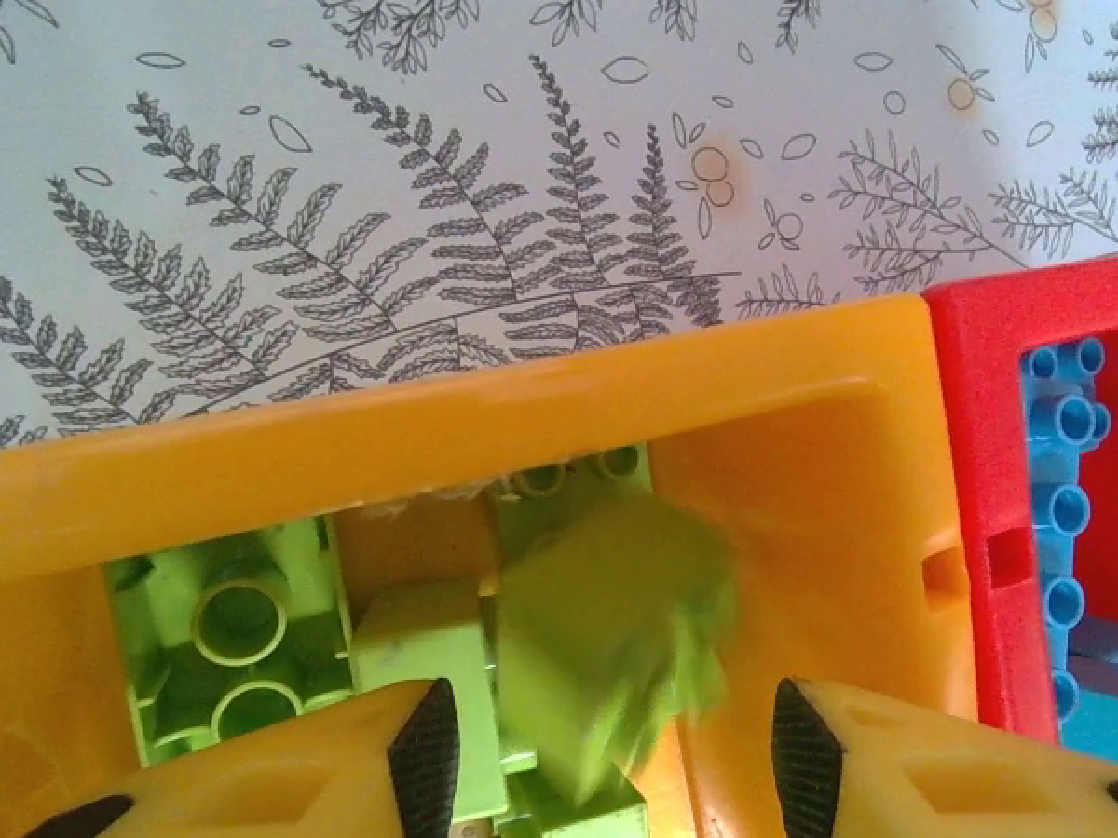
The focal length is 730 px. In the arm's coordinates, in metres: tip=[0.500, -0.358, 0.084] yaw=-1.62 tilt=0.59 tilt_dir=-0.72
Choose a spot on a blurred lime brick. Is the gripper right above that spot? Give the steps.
Blurred lime brick: pixel (606, 634)
Going straight down, the gripper lands at: (562, 667)
Offset right in the image ≈ 0.007 m
Offset up in the image ≈ 0.005 m
Image right, in the arm's axes = (cos(yaw), sin(yaw)) = (cos(-1.62), sin(-1.62)) = (-0.049, -0.999)
Image up, in the arm's axes = (-sin(yaw), cos(yaw)) = (0.999, -0.049)
Move = offset right × image right + offset up × image up = 0.007 × (-0.049, -0.999) + 0.005 × (0.999, -0.049) = (0.005, -0.007) m
New position = tip + move = (0.500, -0.358) + (0.005, -0.007) = (0.505, -0.365) m
Length of the move = √(0.005² + (-0.007)²) = 0.009 m
Lined up (within 0.02 m)? 0.009 < 0.02, so yes
